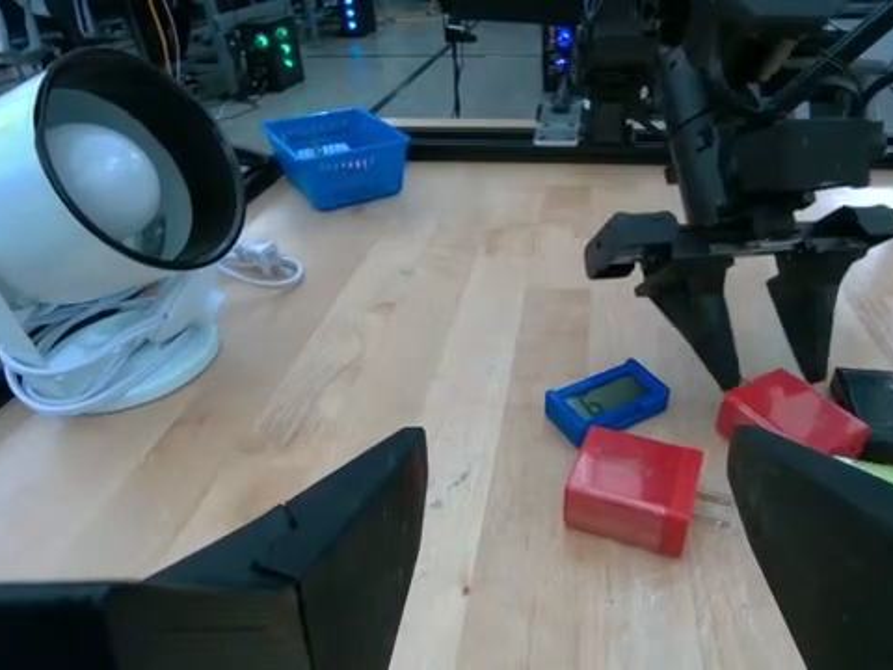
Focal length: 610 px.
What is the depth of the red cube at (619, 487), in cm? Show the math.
Physical span ≈ 5.3 cm
Edge pixels: (570, 476), (693, 505)
Span in the image = √((693 − 570)² + (505 − 476)²) = 126 px
Depth = focal length × physical span ÷ span in the image = 610 × 5.3 ÷ 126 = 25.7 cm
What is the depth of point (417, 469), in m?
0.096
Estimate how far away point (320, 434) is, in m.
0.330
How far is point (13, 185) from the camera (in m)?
0.255
